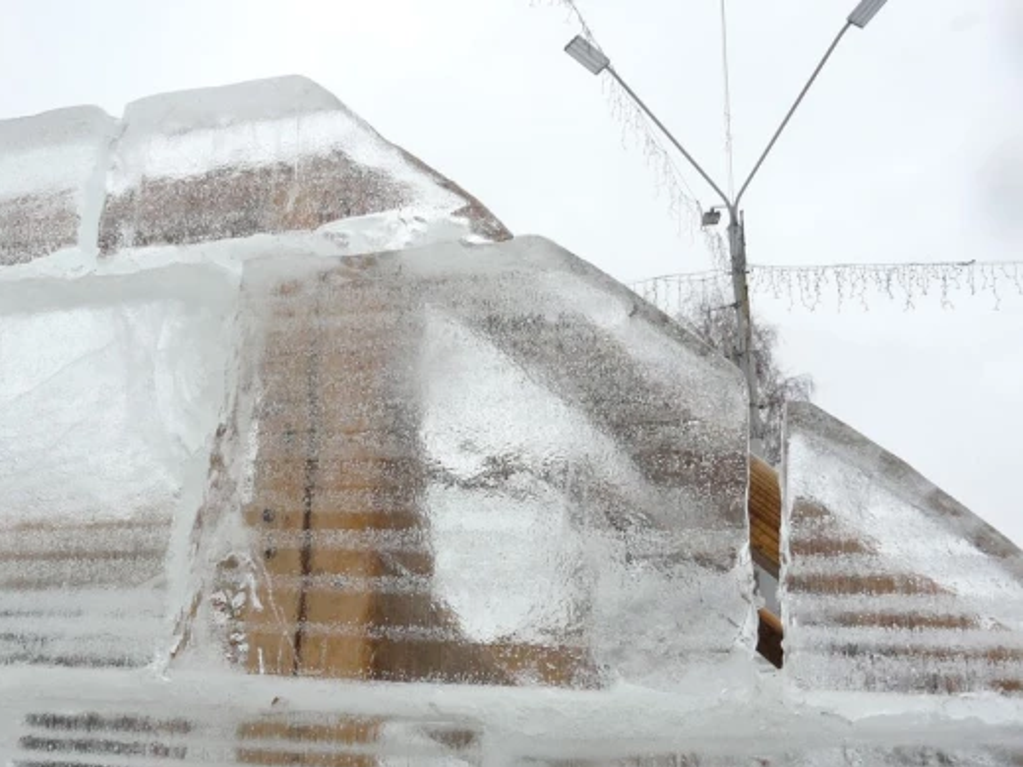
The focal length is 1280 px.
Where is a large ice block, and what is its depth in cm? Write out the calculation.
Location: (479, 474)
Edge pixels: (227, 443), (742, 518)
Size in pixels = sqrt((742 - 227)^2 + (518 - 443)^2) = 520 px
True size ≈ 85.0 cm
Depth = focal length * true size / size in pixels = 1280 * 85.0 / 520 = 209.2 cm
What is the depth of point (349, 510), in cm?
213.6
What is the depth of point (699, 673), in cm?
192.3
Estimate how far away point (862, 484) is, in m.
1.988
